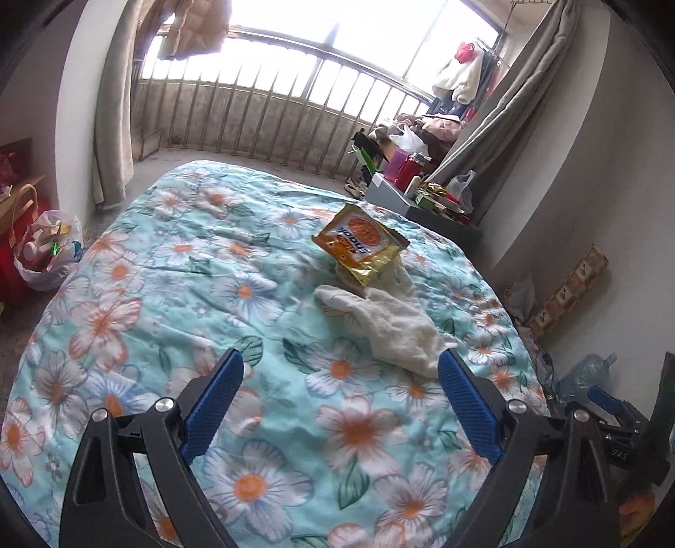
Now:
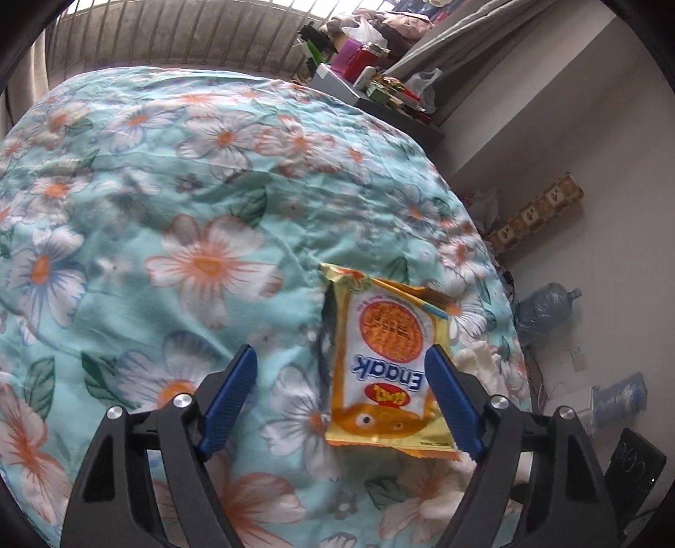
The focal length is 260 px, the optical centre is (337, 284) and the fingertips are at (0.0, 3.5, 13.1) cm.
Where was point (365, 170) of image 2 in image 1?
[427, 269]
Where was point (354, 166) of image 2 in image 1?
[420, 266]
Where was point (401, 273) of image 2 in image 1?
[450, 328]
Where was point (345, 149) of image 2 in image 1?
[414, 255]
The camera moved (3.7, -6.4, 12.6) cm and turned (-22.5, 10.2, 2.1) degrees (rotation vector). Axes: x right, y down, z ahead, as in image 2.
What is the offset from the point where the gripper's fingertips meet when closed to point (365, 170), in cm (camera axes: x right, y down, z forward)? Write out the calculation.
Same point in image 1: (427, 269)
Lens distortion: too large to triangulate
Depth ≈ 21.0 cm
Right of the camera ≈ 2.4 cm
Down from the camera ≈ -9.8 cm
Offset = (right, down, depth) − fingertips = (2.4, -9.8, 21.0) − (0.0, 3.5, 13.1) = (2.4, -13.3, 7.9) cm
Would the fingertips close on that exact spot? no
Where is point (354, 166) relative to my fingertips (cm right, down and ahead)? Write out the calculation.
Same point in image 1: (420, 266)
Lens distortion: too large to triangulate
Depth ≈ 20.5 cm
Right of the camera ≈ 1.4 cm
Down from the camera ≈ -10.0 cm
Offset = (right, down, depth) − fingertips = (1.4, -10.0, 20.5) − (0.0, 3.5, 13.1) = (1.4, -13.5, 7.4) cm
Would the fingertips close on that exact spot? no
